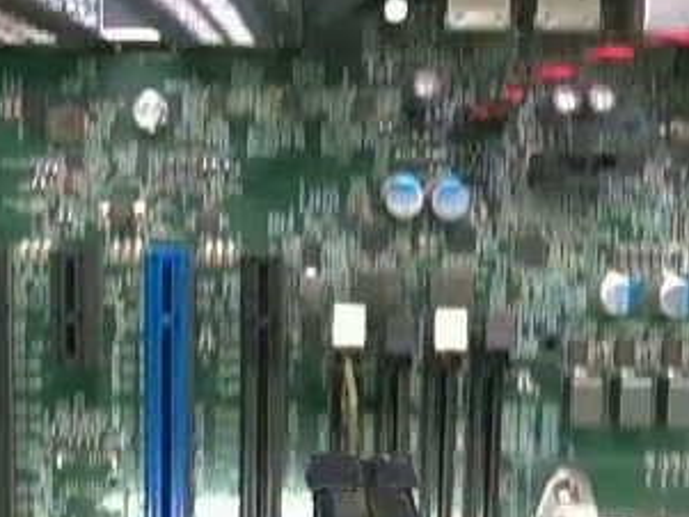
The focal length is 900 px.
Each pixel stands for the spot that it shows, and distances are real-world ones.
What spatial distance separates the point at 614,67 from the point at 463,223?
4.6cm

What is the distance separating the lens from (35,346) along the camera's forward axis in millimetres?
200

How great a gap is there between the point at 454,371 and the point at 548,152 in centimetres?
5.1

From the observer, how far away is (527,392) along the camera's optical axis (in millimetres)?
203

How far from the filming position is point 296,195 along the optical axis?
0.197 metres

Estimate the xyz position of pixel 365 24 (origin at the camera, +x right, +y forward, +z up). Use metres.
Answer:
(0.004, 0.192, 0.051)

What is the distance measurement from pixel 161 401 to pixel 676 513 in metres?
0.116

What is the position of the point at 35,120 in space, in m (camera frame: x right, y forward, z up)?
(-0.068, 0.193, 0.030)

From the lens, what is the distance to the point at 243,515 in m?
0.201

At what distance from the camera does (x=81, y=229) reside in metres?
0.196

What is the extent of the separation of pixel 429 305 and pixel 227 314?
0.044 metres

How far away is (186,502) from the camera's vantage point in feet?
0.656

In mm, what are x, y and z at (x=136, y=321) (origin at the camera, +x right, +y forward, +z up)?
(-46, 199, -14)

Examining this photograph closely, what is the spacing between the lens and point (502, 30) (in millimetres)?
183

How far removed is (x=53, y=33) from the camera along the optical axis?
0.167m

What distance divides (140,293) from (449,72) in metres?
0.083

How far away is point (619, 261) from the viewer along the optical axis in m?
0.199

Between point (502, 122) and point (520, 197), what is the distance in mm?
18
